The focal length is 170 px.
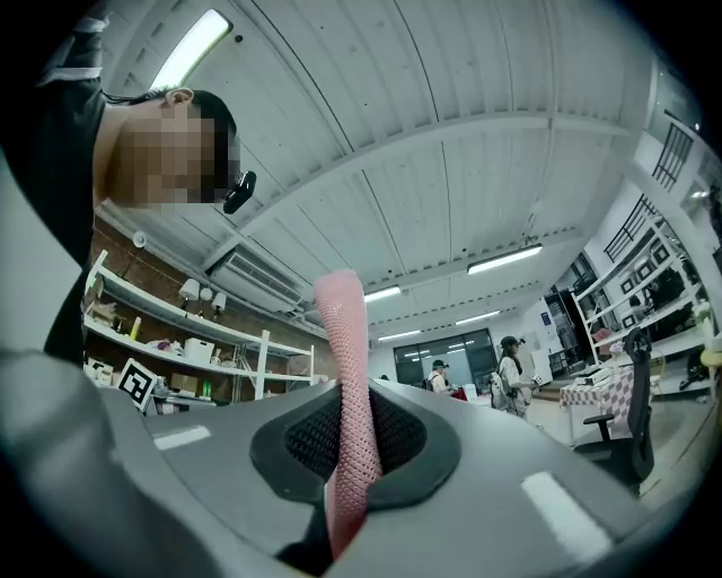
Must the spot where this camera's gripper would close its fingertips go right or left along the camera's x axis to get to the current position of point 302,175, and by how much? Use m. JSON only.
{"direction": "left", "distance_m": 0.510}

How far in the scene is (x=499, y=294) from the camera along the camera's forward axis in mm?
3546

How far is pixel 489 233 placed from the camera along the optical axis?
76.83 inches

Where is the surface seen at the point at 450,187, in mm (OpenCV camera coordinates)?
(911, -1050, 1454)

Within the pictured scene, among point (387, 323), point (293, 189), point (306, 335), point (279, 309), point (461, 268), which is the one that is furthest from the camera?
point (387, 323)

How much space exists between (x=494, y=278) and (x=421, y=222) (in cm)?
231.8

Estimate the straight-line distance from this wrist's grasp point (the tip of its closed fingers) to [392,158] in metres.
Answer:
1.666

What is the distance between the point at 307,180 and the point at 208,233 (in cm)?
149.4

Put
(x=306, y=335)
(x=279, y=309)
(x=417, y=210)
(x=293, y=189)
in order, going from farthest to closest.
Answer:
(x=306, y=335), (x=279, y=309), (x=417, y=210), (x=293, y=189)

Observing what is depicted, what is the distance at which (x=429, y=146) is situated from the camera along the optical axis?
3.676 ft

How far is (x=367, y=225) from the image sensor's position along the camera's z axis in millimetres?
1850

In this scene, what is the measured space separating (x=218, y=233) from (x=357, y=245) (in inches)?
69.13

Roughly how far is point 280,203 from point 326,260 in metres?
1.074

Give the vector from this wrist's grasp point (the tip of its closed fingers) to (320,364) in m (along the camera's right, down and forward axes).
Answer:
(-0.974, 1.735, 3.808)

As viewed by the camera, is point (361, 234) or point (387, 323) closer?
point (361, 234)

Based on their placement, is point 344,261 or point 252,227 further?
point 344,261

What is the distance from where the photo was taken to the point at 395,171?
133.2 cm

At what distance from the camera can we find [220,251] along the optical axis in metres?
1.677

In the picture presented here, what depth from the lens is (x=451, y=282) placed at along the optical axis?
3.010 metres

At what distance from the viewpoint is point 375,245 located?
2.136 m

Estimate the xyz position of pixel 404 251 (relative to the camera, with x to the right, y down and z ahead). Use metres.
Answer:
(0.594, -0.547, 2.246)

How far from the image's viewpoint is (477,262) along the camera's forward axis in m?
1.974

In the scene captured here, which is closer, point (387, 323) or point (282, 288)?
point (282, 288)

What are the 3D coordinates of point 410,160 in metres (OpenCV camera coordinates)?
(0.431, -1.146, 1.248)

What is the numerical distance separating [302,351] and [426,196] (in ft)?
9.101

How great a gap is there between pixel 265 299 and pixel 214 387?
1467mm

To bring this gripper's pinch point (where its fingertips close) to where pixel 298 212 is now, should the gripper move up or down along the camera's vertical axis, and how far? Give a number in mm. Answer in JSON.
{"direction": "up", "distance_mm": 876}
